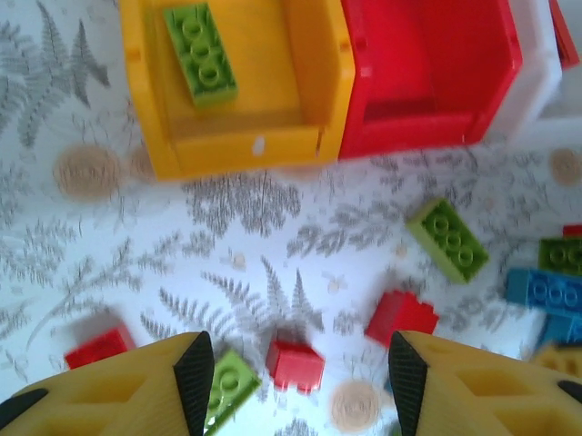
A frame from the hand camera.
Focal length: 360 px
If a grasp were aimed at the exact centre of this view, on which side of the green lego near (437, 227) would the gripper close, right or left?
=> Left
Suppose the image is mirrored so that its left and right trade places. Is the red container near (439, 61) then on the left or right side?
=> Left
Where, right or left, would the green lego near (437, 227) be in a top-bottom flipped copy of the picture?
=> Right
